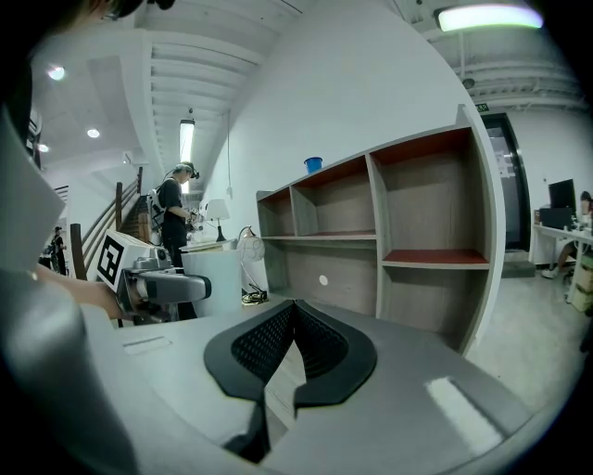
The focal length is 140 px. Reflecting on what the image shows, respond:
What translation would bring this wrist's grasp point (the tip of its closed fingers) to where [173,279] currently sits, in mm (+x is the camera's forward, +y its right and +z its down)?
(12, -126, -5)

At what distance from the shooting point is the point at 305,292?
2.435 ft

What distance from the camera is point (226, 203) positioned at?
1.730 m

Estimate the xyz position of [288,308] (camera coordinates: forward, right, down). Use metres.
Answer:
(0.096, -0.006, 0.054)

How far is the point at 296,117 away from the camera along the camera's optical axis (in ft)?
2.078

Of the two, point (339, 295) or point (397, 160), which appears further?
point (339, 295)

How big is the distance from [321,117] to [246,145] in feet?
2.867

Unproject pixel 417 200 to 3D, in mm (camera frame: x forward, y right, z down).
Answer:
(324, 345, -97)

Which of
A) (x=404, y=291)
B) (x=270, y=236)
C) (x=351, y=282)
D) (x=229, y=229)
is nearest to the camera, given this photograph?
(x=404, y=291)

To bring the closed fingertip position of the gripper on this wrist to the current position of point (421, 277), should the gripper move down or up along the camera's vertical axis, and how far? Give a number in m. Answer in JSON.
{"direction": "down", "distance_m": 0.078}

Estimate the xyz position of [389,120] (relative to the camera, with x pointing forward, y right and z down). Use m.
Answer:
(0.334, 0.305, -0.378)

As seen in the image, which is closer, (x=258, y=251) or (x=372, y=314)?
(x=372, y=314)

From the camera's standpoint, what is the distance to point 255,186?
107.3cm

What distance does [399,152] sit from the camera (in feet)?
0.926

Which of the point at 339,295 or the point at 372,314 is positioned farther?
the point at 339,295

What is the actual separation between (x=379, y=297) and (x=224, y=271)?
14.49 inches

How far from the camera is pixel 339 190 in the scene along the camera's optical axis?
51.9cm

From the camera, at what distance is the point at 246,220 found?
1.292 metres

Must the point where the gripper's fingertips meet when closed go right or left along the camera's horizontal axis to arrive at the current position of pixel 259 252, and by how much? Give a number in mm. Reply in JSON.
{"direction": "left", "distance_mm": 159}

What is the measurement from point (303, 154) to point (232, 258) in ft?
2.149

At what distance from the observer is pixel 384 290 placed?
33.3 centimetres

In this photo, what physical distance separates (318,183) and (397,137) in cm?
32.5

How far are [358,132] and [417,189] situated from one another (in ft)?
0.973

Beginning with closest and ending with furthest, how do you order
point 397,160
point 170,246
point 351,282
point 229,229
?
point 397,160 < point 351,282 < point 170,246 < point 229,229

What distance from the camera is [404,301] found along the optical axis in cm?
37.2

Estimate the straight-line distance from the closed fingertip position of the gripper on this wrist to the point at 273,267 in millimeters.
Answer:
729

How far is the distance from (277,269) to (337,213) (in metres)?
0.495
